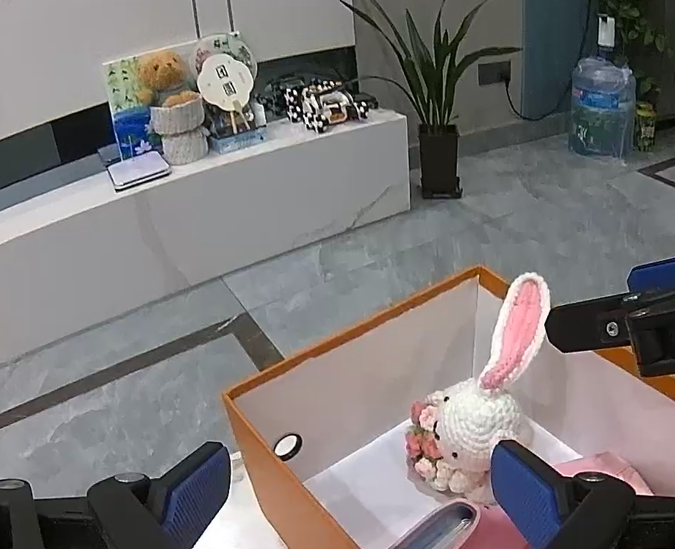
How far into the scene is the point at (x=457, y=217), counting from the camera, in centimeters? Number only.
162.6
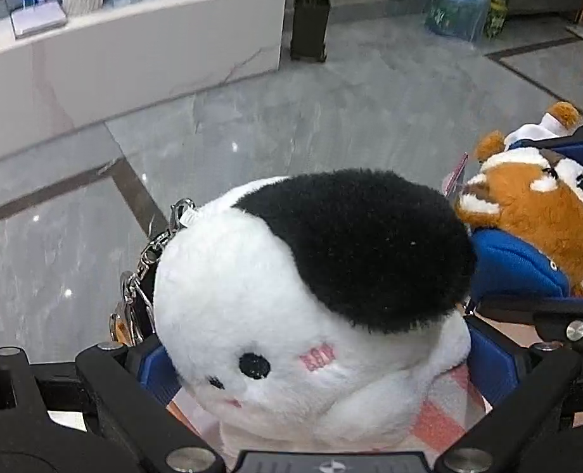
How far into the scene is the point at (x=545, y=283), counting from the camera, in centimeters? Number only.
15.5
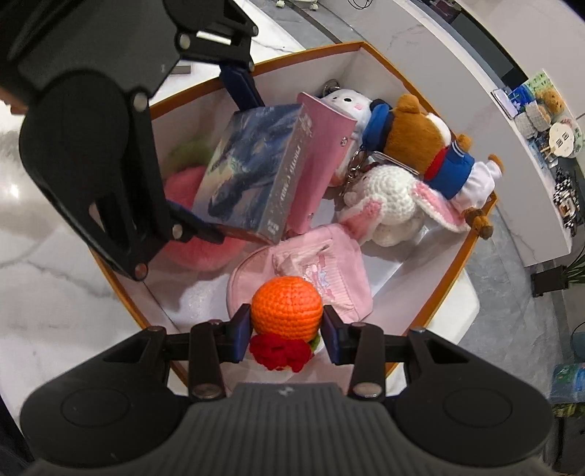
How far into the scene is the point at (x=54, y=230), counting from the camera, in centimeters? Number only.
19.9
